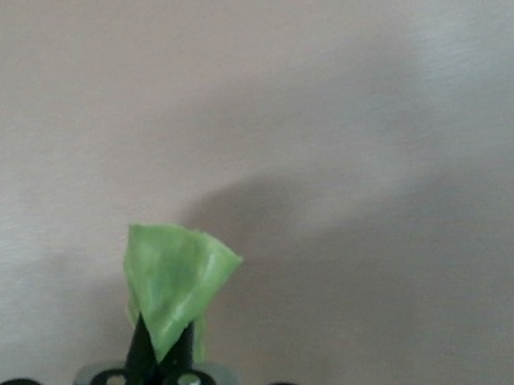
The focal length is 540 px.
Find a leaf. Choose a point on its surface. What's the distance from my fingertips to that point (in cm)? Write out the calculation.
Where the fingertips would meet: at (165, 357), depth ≈ 16.4 cm
Leaf: at (180, 275), depth ≈ 14.1 cm
Forward = object depth − fingertip depth = 14.1 − 16.4 = -2.3 cm
Right of the fingertips ≈ 0.5 cm
Down from the fingertips ≈ -3.0 cm
Straight-line distance = √(forward² + right² + down²) = √((-2.3)² + 0.5² + (-3.0)²) = 3.8 cm
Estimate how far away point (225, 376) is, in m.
0.145
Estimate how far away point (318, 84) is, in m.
0.216
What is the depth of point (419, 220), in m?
0.213
